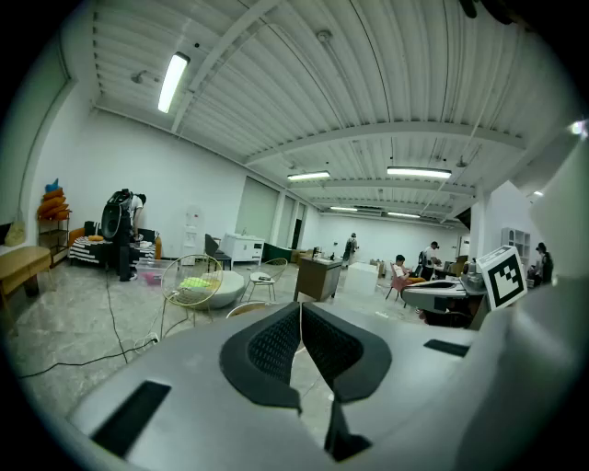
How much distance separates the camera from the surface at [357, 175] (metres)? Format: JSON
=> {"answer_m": 3.183}
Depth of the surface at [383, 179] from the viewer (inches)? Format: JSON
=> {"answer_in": 117.9}
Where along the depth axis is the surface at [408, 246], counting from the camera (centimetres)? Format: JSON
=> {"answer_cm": 439.2}
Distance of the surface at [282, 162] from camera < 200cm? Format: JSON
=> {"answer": false}
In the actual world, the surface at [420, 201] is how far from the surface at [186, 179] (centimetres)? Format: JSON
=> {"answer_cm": 648.3}
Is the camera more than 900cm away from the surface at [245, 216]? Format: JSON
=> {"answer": false}
